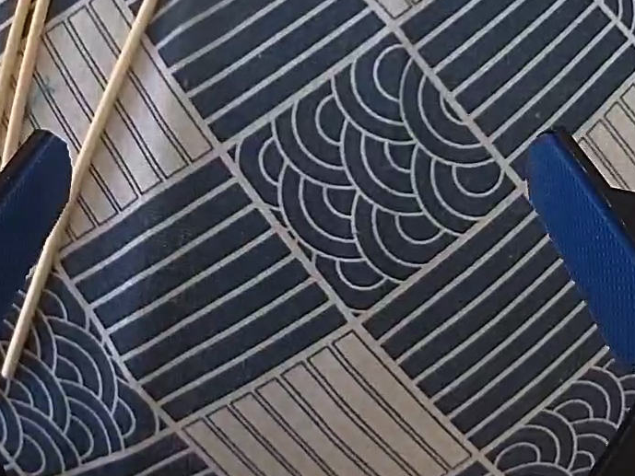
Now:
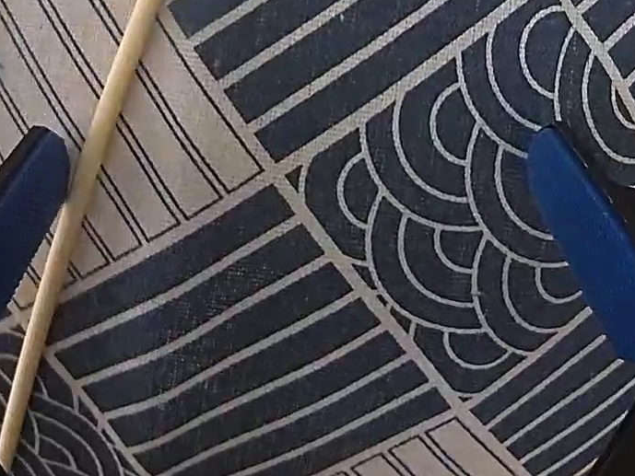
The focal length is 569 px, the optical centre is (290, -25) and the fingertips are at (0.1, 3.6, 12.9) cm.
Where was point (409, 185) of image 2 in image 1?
[304, 158]
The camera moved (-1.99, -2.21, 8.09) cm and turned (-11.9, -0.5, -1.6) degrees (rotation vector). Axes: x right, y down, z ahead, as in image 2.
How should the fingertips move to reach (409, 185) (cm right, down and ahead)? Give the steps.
Same point in image 1: (304, 158)
Lens distortion: large, but it mostly cancels out here
With the camera's turn undone = (304, 158) rotated by (11.9, 0.5, 1.6) degrees = (305, 34)
Parallax in y = 34 − 185 = -151 px
Pixels from centre = 34 − (-25) = 59 px
Depth = (focal length × move down − pixels from centre × move ahead) ÷ parallax = (569 × (-2.21) − 59 × 8.09) ÷ (-151) = (-1257.49 − 477.31) ÷ (-151) = -1734.8 ÷ (-151) = 11.5 cm
Right of the camera ≈ 2.6 cm
Down from the camera ≈ 4.5 cm
From the fingertips = (right, down, depth) − fingertips = (2.6, 4.5, 11.5) − (0.1, 3.6, 12.9) = (2.5, 0.9, -1.4) cm
Between the fingers? maybe
